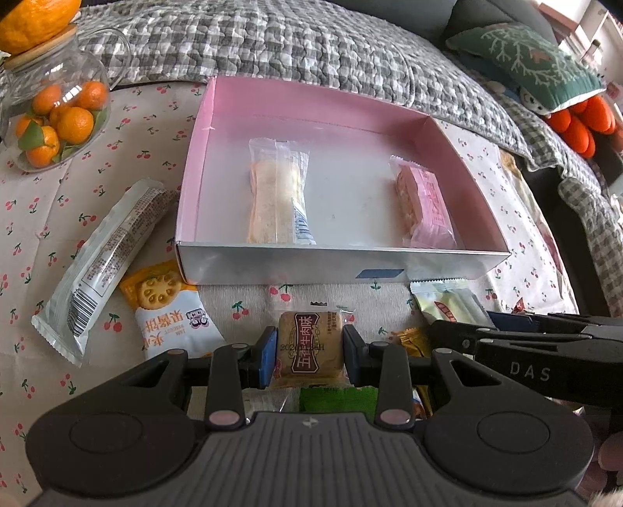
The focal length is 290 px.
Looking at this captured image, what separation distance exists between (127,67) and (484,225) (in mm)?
419

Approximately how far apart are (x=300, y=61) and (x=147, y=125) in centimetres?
18.9

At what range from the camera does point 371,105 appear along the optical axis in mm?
275

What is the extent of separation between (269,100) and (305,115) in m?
0.043

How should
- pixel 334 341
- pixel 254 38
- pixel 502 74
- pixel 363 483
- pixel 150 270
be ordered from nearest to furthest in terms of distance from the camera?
pixel 363 483, pixel 334 341, pixel 150 270, pixel 254 38, pixel 502 74

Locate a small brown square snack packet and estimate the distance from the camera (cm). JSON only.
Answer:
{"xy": [310, 347], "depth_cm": 13.4}

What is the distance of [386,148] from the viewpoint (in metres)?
0.296

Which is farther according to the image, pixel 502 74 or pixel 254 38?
pixel 502 74

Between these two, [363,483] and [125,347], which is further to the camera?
[125,347]

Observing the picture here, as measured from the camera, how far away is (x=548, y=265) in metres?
0.293

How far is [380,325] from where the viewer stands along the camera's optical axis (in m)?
0.190

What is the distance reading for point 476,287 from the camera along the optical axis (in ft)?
0.762

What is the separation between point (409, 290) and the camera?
21.0 cm

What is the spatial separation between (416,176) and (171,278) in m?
0.213

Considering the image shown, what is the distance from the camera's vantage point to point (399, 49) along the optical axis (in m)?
0.343

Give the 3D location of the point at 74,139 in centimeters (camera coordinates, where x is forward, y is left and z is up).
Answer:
(19.1, 22.6, 12.1)

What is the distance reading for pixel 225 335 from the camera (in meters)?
0.166

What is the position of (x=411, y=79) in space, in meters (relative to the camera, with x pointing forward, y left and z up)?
(0.327, -0.144, 0.259)
